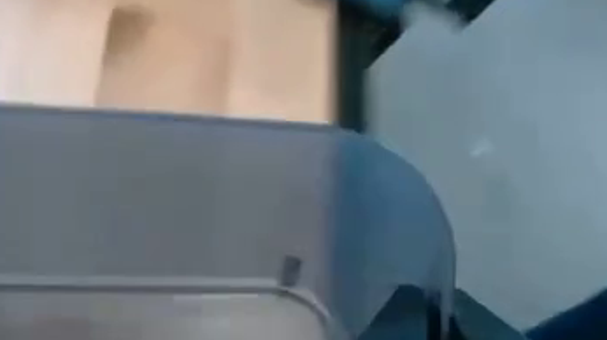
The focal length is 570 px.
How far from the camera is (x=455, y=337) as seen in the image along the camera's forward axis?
81 millimetres

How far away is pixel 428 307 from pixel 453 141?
44.61 inches

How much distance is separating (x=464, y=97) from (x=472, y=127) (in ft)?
0.250

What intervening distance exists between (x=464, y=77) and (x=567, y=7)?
525 millimetres

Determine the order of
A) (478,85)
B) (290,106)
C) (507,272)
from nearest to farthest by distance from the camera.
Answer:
(290,106) → (507,272) → (478,85)

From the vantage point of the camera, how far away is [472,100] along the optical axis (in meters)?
1.255

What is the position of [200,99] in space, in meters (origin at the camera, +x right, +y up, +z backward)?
(-0.040, 0.028, -0.239)

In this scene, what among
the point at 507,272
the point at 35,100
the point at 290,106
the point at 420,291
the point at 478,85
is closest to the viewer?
the point at 420,291

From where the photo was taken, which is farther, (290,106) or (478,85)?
(478,85)

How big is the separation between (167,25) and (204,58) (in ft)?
0.064

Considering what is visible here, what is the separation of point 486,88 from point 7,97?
1211 millimetres

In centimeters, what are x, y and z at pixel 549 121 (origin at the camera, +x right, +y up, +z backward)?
(59.6, 11.8, -132.4)

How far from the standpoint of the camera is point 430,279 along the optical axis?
111 millimetres

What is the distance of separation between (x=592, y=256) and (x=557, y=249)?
0.336 ft

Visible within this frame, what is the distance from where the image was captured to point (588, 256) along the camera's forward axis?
1169mm

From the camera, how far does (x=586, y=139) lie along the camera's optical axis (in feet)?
4.431

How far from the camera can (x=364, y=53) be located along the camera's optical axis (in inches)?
11.20

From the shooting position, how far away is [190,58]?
0.245 m

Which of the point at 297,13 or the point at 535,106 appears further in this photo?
the point at 535,106

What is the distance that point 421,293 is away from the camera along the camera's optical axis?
0.099 metres

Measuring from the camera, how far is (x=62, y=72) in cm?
22.2

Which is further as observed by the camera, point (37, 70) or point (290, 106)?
point (290, 106)

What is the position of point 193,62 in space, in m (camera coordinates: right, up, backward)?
(-0.044, 0.044, -0.245)
